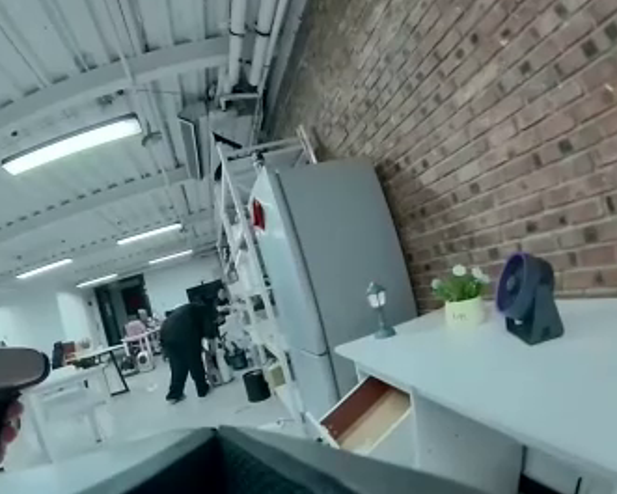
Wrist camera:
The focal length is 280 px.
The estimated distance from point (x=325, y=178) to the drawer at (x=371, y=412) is 0.96 metres.
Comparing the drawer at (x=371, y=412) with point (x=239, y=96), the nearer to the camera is the drawer at (x=371, y=412).
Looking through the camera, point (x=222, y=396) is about 2.50 metres away.
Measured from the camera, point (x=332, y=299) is 1.20 metres away.
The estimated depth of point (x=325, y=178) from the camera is 1.30 metres.
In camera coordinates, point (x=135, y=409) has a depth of 2.37 metres.
